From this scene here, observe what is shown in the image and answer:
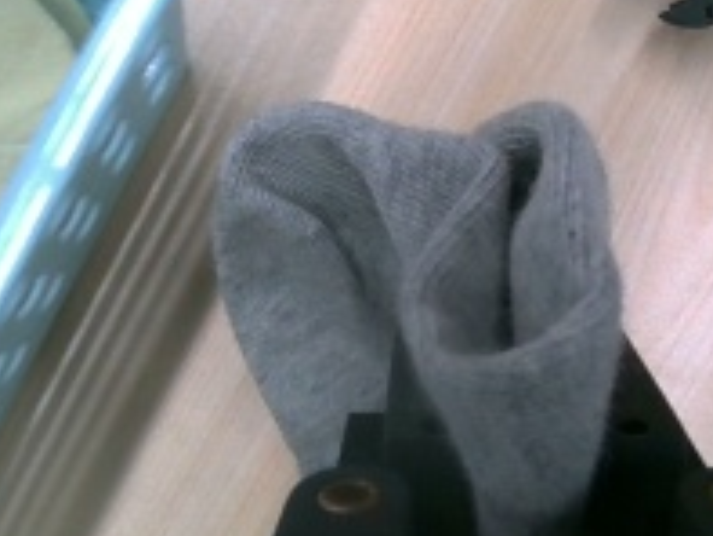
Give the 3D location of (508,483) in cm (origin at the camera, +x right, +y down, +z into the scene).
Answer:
(1.6, 2.2, 7.9)

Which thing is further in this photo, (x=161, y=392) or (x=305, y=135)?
(x=161, y=392)

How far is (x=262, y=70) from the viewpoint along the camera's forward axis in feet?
0.596

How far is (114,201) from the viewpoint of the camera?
16.9 centimetres

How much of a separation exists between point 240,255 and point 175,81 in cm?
7.0

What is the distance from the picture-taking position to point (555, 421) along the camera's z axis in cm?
7.7

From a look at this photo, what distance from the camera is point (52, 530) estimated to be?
17.4 centimetres

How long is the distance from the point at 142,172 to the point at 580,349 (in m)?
0.125

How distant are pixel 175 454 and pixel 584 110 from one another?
0.417 ft

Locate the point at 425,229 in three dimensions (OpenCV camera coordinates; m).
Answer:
(0.009, -0.005, 0.099)

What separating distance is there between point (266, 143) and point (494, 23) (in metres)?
0.103

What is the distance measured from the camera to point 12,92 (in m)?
0.157

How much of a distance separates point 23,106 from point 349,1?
7.4cm

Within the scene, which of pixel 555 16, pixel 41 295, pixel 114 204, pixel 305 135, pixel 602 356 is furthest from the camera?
pixel 555 16

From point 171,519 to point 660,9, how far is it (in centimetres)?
17.1

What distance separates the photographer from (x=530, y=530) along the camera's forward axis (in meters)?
0.080

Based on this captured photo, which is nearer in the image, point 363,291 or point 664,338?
point 363,291

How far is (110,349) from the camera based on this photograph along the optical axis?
176 millimetres

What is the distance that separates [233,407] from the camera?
0.180m

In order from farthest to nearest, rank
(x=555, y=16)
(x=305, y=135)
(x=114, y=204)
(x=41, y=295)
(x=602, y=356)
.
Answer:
1. (x=555, y=16)
2. (x=114, y=204)
3. (x=41, y=295)
4. (x=305, y=135)
5. (x=602, y=356)

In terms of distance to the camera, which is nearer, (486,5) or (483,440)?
(483,440)

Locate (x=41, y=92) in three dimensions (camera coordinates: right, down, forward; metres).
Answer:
(-0.059, -0.033, 0.156)

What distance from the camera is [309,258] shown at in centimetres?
12.0
